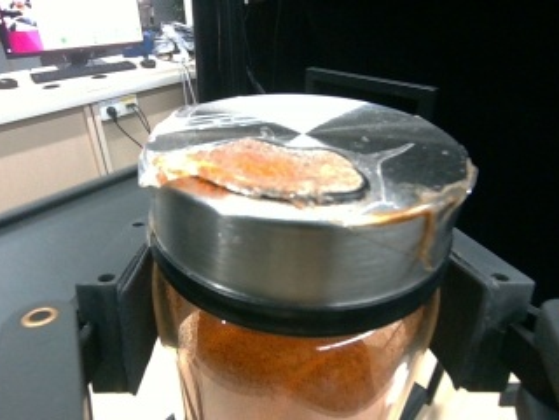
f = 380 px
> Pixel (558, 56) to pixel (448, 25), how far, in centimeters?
26.1 cm.
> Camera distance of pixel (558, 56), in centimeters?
82.2 cm.
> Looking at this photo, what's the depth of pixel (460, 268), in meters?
0.083 m.
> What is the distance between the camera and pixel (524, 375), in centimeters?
7.3 cm.
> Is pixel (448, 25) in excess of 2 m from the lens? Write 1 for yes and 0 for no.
0
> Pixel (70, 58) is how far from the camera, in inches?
67.6 in.
